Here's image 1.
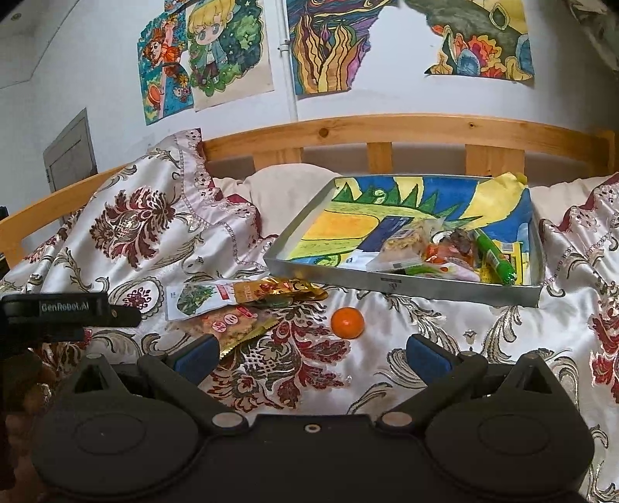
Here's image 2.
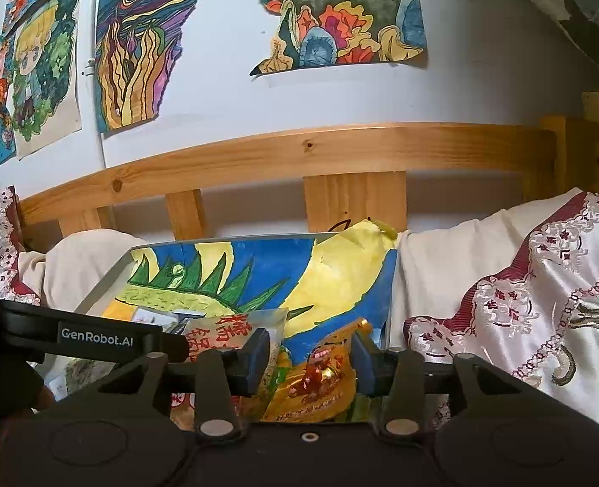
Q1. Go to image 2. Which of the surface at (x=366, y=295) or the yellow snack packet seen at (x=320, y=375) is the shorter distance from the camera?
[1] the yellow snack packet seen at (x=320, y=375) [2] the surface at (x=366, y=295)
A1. [1] the yellow snack packet seen at (x=320, y=375)

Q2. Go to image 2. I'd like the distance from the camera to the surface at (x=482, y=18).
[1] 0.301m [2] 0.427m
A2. [1] 0.301m

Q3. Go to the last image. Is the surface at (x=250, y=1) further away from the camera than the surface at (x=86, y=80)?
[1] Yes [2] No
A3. [2] No

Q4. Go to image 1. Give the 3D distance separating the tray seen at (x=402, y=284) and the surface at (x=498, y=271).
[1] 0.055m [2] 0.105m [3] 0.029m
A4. [2] 0.105m

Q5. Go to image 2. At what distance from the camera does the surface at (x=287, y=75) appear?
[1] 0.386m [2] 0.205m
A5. [1] 0.386m

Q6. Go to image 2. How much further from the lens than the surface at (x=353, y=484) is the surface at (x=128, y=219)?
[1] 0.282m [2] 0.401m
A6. [2] 0.401m

